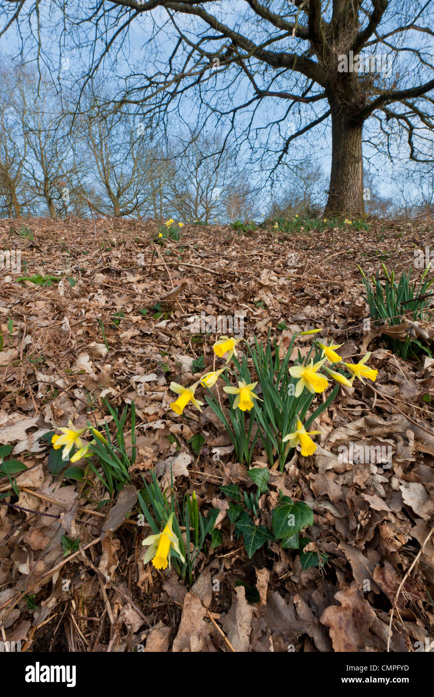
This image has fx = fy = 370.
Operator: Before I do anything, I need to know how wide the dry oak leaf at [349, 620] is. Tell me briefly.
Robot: The breadth of the dry oak leaf at [349, 620] is about 0.072 m.
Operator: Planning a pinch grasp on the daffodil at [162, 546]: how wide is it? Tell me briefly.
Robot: The daffodil at [162, 546] has a width of 0.051 m.
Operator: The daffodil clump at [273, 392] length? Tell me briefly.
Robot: At its longest, the daffodil clump at [273, 392] measures roughly 0.300 m.
